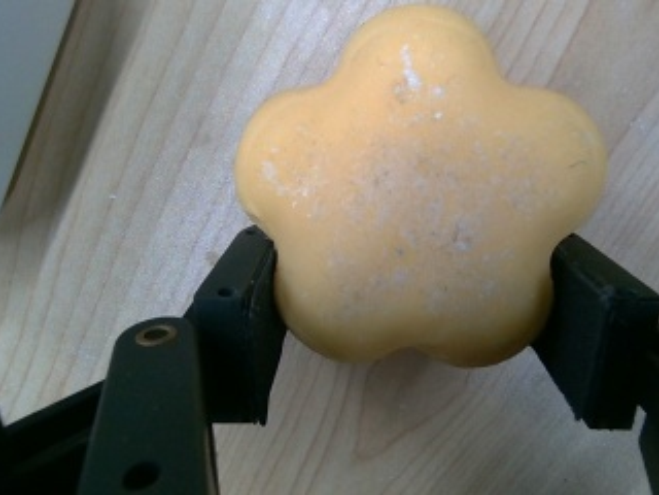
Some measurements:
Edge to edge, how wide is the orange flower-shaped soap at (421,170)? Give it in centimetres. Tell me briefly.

The orange flower-shaped soap at (421,170) is roughly 5.6 centimetres across.

